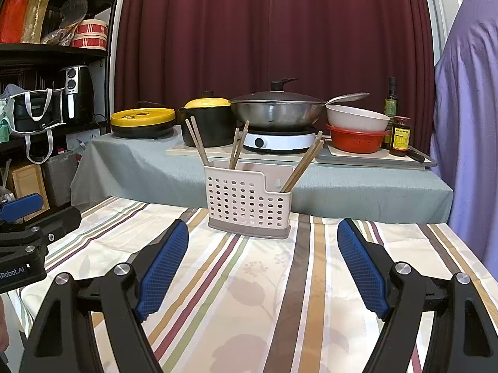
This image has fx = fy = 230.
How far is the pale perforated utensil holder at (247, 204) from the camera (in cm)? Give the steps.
True size ≈ 18.2 cm
Opposite edges: (206, 196), (291, 202)
Size in the image = √((291 - 206)² + (202 - 196)²) = 85 px
Distance from the camera = focal length × true size / size in the image = 230 × 18.2 / 85 = 49.2 cm
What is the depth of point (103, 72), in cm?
98.0
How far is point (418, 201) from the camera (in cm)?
52.9
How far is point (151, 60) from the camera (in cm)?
112.1
